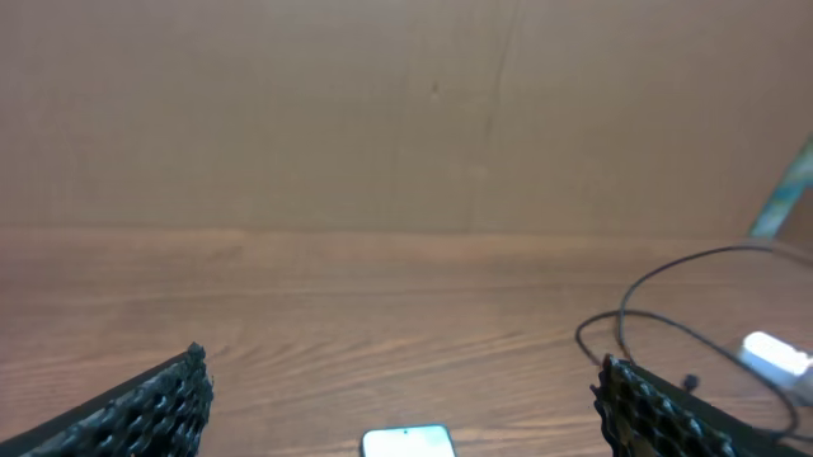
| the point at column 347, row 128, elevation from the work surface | 163 millimetres. |
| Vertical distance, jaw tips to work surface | 249 millimetres. |
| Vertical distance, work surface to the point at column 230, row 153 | 116 millimetres. |
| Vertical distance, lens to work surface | 322 millimetres. |
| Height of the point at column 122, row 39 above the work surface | 250 millimetres. |
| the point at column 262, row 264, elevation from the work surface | 0 millimetres. |
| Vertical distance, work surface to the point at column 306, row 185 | 72 millimetres. |
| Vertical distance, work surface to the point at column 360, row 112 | 188 millimetres. |
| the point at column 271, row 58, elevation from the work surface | 248 millimetres. |
